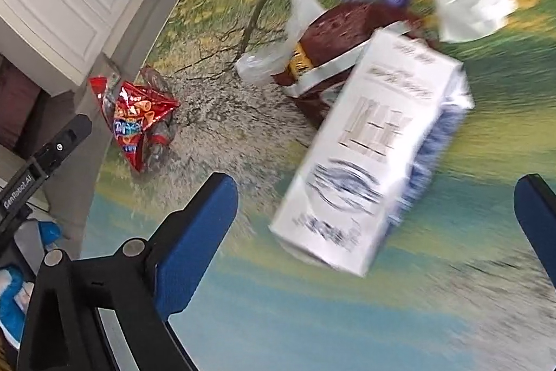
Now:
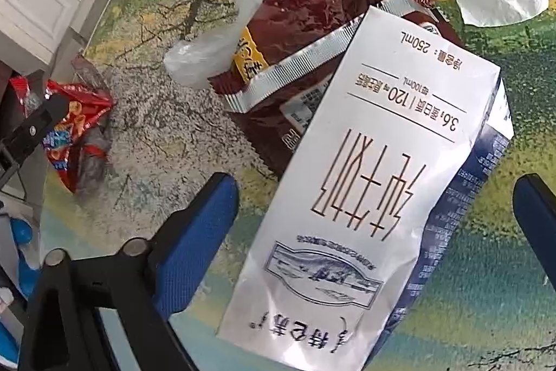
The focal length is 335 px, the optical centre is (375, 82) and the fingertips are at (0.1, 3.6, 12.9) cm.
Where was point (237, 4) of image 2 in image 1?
[286, 30]
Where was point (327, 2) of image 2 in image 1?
[352, 27]
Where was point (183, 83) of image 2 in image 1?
[245, 85]
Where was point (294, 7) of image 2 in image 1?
[330, 31]
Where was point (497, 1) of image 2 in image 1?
[463, 24]
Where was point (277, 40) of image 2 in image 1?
[318, 51]
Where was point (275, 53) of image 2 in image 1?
[317, 60]
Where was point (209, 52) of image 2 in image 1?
[270, 60]
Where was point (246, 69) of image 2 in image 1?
[298, 69]
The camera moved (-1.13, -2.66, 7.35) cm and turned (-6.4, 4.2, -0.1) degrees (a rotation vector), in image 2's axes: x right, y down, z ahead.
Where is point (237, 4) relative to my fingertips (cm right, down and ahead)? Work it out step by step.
Match in image 1: (286, 30)
Lens distortion: too large to triangulate
Depth ≈ 17.7 cm
Right of the camera ≈ -7.9 cm
Down from the camera ≈ -4.5 cm
Offset = (right, down, depth) - fingertips = (-7.9, -4.5, 17.7) - (0.1, 3.6, 12.9) = (-8.0, -8.1, 4.8) cm
Would the fingertips close on that exact spot? no
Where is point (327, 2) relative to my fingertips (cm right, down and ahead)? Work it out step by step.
Match in image 1: (352, 27)
Lens distortion: too large to triangulate
Depth ≈ 14.1 cm
Right of the camera = (x - centre x) * depth / focal length = (327 - 375) * 14.1 / 335 = -2.0 cm
Down from the camera = (y - centre y) * depth / focal length = (2 - 82) * 14.1 / 335 = -3.4 cm
Offset = (right, down, depth) - fingertips = (-2.0, -3.4, 14.1) - (0.1, 3.6, 12.9) = (-2.1, -7.0, 1.2) cm
Would the fingertips close on that exact spot? no
